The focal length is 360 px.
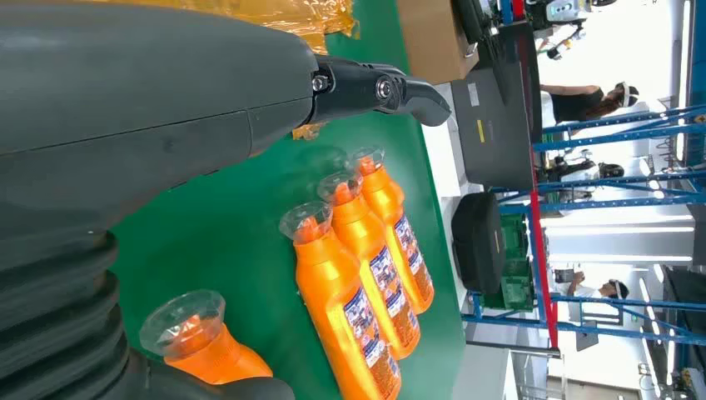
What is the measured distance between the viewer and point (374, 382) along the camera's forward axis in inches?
18.07

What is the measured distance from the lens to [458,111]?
3.801 feet
